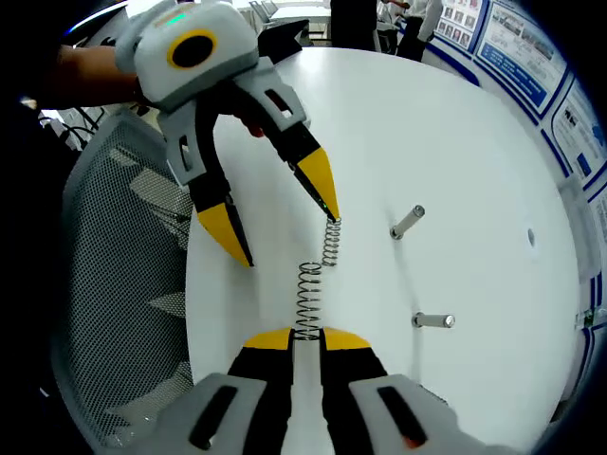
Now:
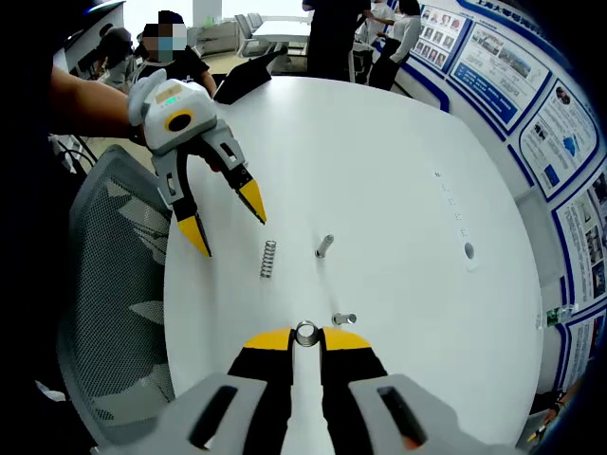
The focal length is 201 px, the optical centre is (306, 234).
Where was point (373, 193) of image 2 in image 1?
[441, 165]
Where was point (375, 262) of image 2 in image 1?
[454, 245]
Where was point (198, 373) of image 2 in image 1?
hidden
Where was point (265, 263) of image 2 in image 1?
[327, 246]
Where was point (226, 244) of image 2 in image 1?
[272, 223]
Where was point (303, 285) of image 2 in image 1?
[377, 277]
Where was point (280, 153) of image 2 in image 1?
[330, 117]
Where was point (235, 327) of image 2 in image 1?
hidden
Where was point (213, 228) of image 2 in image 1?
[254, 205]
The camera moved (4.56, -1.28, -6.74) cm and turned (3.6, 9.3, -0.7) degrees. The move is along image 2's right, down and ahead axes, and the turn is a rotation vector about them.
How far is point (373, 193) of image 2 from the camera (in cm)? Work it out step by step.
Same point in image 1: (441, 165)
Lens distortion: too large to triangulate
Depth by eye ≈ 35.6 cm
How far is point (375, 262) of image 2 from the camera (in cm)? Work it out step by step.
Same point in image 1: (454, 245)
Lens distortion: too large to triangulate
Depth by eye ≈ 30.0 cm
